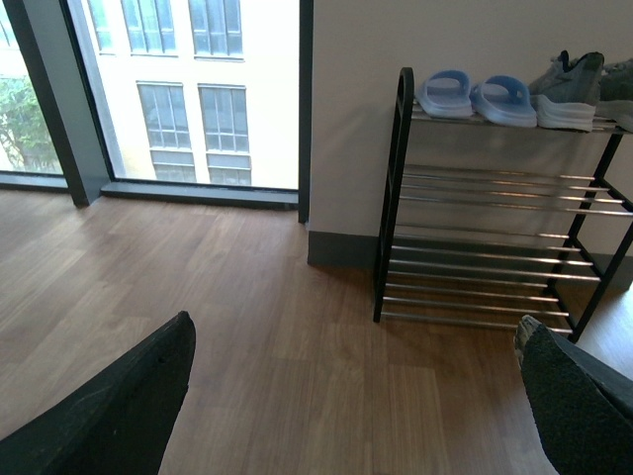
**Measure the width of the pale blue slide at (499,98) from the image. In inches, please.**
4.3in

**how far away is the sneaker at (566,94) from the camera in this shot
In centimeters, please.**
70.7cm

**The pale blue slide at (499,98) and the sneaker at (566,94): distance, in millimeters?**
112mm

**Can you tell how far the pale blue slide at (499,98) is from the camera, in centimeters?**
76.9cm

